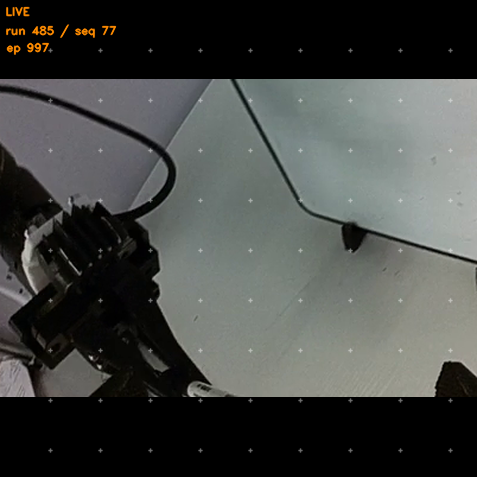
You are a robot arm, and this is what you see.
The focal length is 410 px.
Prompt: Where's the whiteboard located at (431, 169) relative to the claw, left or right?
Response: right

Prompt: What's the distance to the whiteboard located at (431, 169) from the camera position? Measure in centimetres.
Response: 30.4 cm

